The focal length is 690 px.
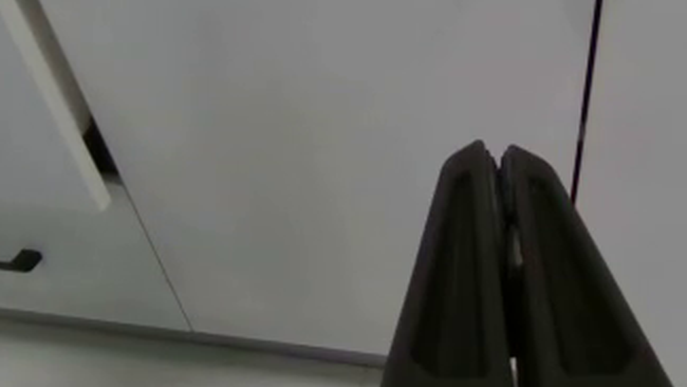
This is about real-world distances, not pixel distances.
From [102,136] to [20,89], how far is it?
6.6 centimetres

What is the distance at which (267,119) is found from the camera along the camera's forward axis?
517mm

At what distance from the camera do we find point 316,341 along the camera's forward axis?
2.329ft

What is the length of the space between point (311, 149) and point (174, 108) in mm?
106

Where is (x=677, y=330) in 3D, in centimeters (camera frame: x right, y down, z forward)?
(28.0, 11.6, 54.7)

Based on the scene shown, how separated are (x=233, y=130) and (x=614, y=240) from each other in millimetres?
296

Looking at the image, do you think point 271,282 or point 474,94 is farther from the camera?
point 271,282

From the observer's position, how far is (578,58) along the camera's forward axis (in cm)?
40.4

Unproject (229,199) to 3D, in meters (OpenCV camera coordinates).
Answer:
(-0.091, 0.005, 0.594)

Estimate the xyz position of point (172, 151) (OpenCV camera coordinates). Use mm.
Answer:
(-131, -33, 573)

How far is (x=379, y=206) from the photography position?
0.545 metres

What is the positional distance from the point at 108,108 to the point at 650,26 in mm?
398

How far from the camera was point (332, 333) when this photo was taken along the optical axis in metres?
0.689

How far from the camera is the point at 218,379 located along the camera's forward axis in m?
0.832

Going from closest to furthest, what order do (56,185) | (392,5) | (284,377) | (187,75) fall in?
(392,5)
(187,75)
(56,185)
(284,377)

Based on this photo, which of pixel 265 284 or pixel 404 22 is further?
pixel 265 284

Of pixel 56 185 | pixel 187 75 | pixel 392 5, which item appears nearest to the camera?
pixel 392 5

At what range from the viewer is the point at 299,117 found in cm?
50.6

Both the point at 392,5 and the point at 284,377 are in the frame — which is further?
the point at 284,377

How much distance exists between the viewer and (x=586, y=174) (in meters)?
0.462

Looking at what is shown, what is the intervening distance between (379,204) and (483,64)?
15.7 cm

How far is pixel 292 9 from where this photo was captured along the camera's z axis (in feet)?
1.461

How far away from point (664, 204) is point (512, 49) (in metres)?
0.161
